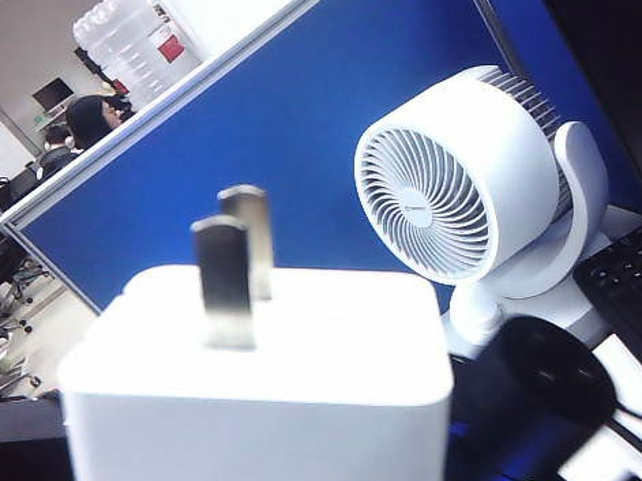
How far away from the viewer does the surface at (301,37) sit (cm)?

Roughly 67.2 cm.

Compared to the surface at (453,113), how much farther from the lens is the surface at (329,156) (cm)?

That's about 16.1 cm.

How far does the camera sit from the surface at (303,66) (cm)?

Maybe 68.1 cm.

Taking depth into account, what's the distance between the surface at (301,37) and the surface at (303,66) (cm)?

The distance is about 3.0 cm.

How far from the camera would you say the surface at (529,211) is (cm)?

I'd say 57.0 cm.

